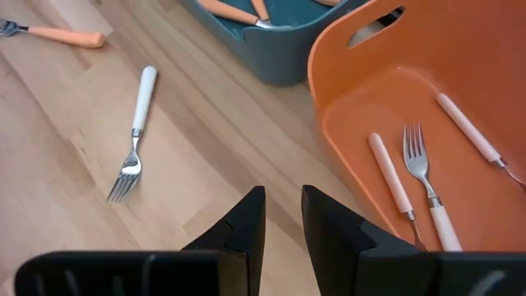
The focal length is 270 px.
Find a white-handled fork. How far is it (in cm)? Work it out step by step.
Pixel: (135, 135)
Edges: (120, 201), (156, 68)
Apparent span = √((156 - 120)² + (201 - 68)²) = 138 px
Physical span ≈ 16.5 cm
Distance = focal length × physical span / apparent span = 270 × 16.5 / 138 = 32.3 cm
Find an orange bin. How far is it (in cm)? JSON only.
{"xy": [460, 49], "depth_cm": 26.1}
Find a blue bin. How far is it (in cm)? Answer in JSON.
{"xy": [279, 57], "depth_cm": 24.5}
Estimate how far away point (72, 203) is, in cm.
29.7
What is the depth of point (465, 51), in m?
0.259
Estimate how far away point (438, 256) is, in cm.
3.8
